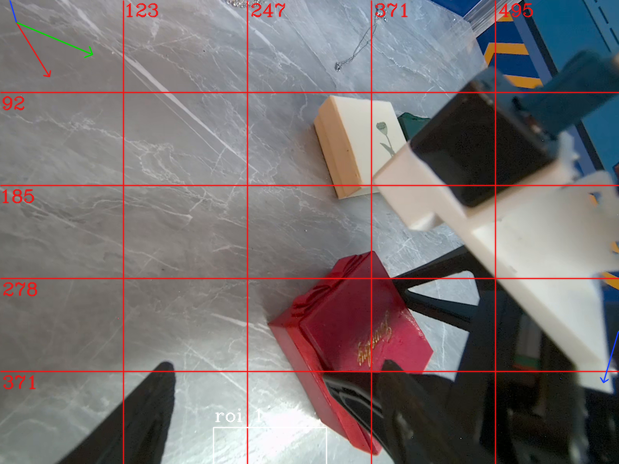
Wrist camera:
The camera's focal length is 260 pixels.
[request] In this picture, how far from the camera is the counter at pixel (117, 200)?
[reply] Somewhere near 15.6 cm.
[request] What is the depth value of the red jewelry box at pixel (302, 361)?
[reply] Around 17.2 cm.
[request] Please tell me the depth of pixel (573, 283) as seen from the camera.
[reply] Approximately 9.5 cm.
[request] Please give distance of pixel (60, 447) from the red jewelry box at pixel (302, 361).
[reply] Estimated: 13.3 cm.
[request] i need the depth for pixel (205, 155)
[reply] The camera is 19.7 cm from pixel (205, 155).
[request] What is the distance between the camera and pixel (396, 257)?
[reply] Pixel (396, 257) sits about 29.3 cm away.
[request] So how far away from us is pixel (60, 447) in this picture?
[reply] Close to 11.8 cm.
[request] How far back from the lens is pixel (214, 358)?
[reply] It's 16.8 cm away.
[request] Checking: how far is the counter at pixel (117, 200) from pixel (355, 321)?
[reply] About 17.2 cm, straight-line.
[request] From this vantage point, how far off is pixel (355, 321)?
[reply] 17.4 cm, roughly.
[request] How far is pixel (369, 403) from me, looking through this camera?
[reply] About 12.4 cm.
